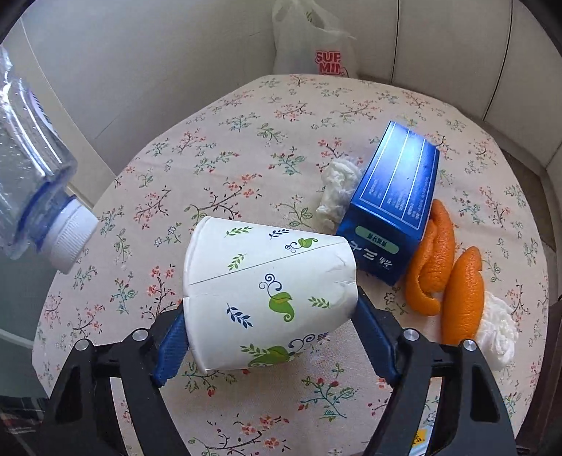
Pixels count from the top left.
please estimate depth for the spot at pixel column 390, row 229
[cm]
13.4 centimeters from the camera.
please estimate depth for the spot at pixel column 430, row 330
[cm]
13.0 centimeters from the camera.
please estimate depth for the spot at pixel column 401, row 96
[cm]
28.4 centimeters from the camera.
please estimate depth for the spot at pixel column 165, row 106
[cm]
41.0 centimeters from the camera.
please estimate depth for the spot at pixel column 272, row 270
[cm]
9.6 centimeters from the camera.
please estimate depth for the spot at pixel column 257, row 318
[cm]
9.0 centimeters from the camera.
